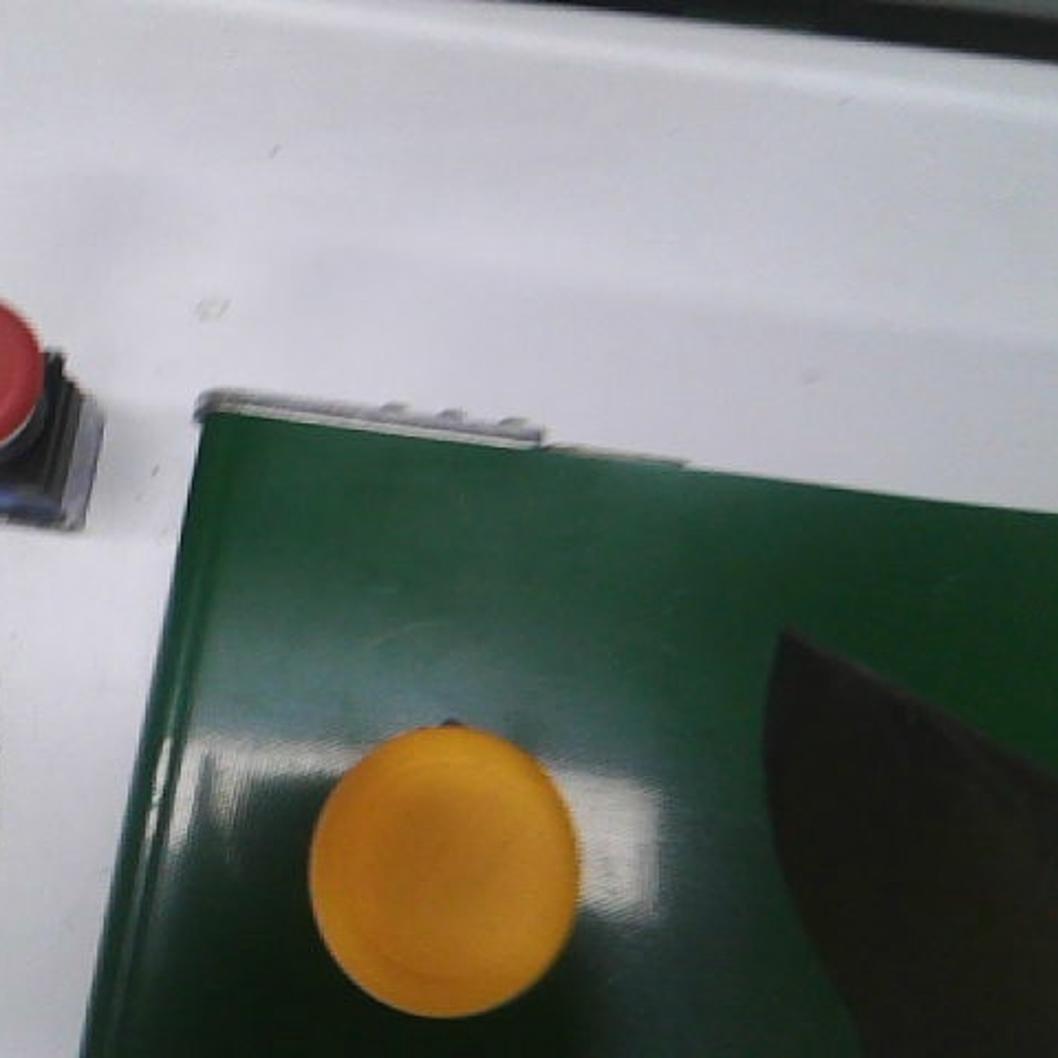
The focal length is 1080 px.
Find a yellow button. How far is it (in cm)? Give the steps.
Position in the image: (446, 849)
Endpoints: (309, 871), (578, 871)
Size in the image = 578 - 309 = 269 px
Physical size: about 4.1 cm
Distance = focal length * physical size / size in the image = 1080 * 4.1 / 269 = 16.5 cm
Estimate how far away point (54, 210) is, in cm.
33.4
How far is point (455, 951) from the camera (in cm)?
15.8
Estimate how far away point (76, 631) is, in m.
0.297
